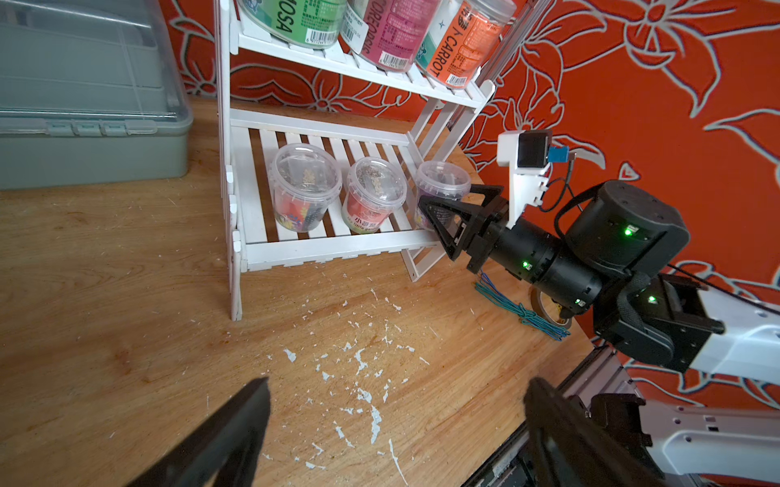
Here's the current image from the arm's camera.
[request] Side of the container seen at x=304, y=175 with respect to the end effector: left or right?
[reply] left
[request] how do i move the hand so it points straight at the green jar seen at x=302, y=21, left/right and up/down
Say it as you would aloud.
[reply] seven centimetres left / thirteen centimetres up
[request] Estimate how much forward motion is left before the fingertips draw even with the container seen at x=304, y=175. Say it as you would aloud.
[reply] twenty-one centimetres
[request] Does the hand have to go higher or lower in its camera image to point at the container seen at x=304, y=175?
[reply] up
